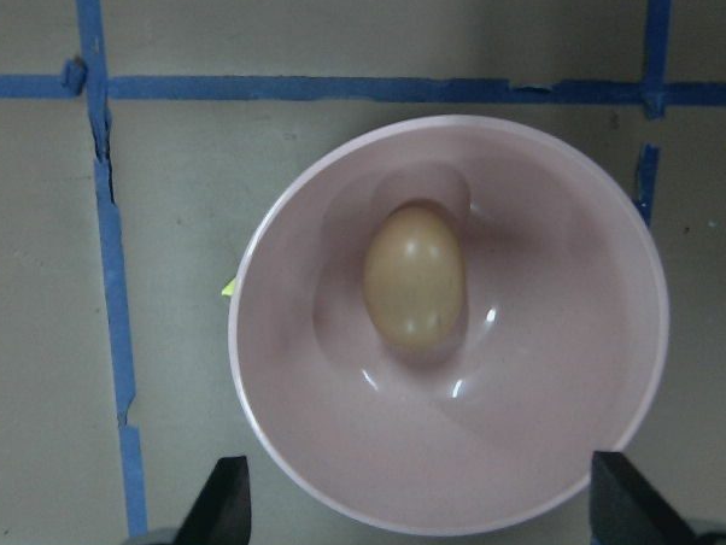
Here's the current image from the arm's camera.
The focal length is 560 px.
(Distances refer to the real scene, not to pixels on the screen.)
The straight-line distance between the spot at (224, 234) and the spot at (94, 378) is 96 mm.
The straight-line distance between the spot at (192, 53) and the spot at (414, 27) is 93 mm.
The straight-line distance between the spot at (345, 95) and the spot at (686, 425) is 228 mm.
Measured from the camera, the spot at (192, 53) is 233 mm away.
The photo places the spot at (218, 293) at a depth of 259 mm.
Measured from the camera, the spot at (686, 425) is 274 mm away.
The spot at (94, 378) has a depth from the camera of 269 mm.
